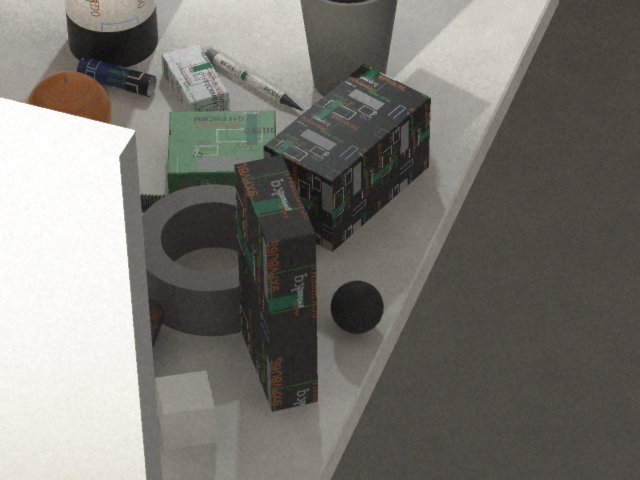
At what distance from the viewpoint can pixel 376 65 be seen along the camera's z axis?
2071 mm

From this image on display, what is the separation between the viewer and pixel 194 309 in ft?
6.184

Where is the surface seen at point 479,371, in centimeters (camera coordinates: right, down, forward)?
(19.0, 15.6, 302.1)

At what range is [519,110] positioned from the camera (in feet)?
11.024

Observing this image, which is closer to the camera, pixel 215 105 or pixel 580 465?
pixel 215 105

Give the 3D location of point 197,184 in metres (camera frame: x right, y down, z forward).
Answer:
(-0.096, -0.044, 1.997)

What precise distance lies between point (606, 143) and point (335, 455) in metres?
1.547

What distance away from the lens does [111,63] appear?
212.4cm

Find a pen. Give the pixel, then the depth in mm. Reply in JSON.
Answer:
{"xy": [250, 78], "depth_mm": 2104}

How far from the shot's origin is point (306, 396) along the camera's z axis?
6.057 feet

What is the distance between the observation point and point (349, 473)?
2.907 meters

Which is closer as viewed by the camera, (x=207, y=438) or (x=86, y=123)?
(x=86, y=123)

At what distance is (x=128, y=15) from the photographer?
2094mm

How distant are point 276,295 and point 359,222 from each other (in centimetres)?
23.0

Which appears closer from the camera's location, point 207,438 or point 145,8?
point 207,438

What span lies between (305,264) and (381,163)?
0.768ft

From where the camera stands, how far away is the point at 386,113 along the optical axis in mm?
1971

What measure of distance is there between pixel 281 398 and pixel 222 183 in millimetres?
229
